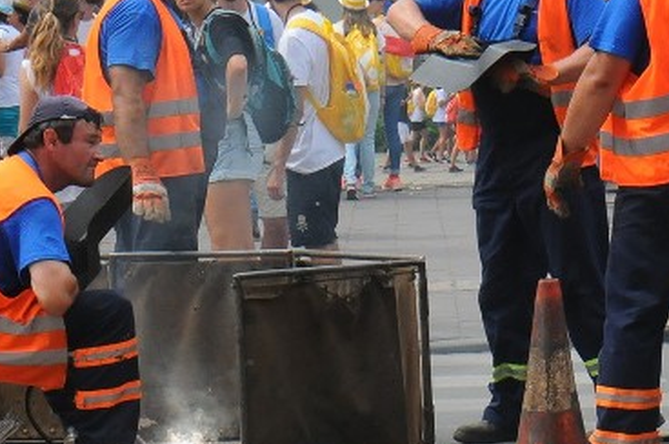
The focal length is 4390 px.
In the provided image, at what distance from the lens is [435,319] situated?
24.8 m

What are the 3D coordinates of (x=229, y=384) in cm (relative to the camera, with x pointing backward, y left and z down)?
(-1643, 39, 61)

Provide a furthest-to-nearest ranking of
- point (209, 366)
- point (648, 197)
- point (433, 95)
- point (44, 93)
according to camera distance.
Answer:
point (433, 95) → point (44, 93) → point (209, 366) → point (648, 197)

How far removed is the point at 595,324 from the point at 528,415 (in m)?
4.10

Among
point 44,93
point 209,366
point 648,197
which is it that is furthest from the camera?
point 44,93

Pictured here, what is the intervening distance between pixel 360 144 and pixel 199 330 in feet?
85.5

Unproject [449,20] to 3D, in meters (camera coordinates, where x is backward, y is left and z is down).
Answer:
(-16.71, -0.44, -0.76)

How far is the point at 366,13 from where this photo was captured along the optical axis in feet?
136

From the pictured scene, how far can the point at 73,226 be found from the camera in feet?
49.5

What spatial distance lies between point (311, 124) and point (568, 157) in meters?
12.1

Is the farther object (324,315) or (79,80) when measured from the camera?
(79,80)

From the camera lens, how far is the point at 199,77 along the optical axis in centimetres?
2097

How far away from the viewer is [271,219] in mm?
27845

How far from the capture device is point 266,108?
21.6 metres

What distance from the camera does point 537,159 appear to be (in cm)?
1601

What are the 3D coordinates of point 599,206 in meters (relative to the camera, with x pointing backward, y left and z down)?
(-16.00, -0.96, -0.06)

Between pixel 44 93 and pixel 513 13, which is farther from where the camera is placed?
pixel 44 93

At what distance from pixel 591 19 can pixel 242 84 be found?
222 inches

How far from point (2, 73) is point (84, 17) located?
264 centimetres

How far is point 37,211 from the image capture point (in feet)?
47.9

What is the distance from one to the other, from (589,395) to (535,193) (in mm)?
3420

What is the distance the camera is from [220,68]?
2112 centimetres
